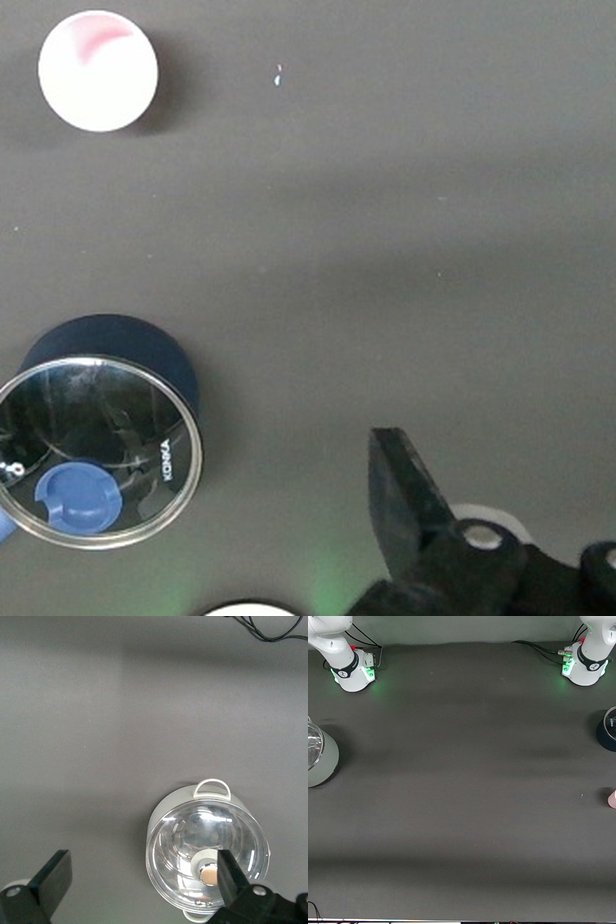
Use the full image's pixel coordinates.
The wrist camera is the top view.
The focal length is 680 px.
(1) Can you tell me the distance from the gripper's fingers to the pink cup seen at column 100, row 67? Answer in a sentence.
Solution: The distance separating the pink cup seen at column 100, row 67 from the fingertips is 342 mm.
